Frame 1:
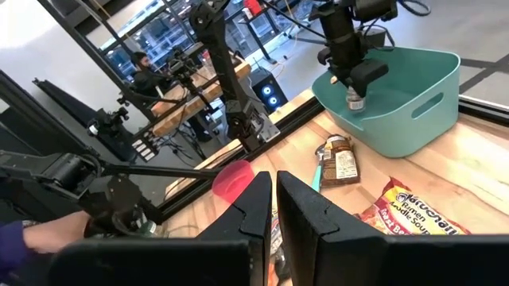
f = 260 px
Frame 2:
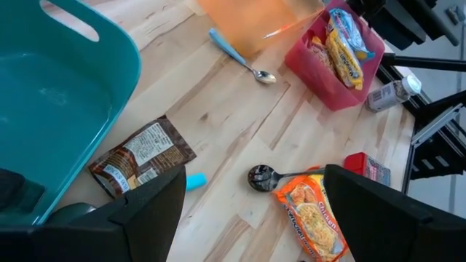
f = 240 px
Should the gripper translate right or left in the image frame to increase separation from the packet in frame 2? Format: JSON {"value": "right"}
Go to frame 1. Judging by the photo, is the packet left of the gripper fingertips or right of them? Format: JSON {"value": "right"}
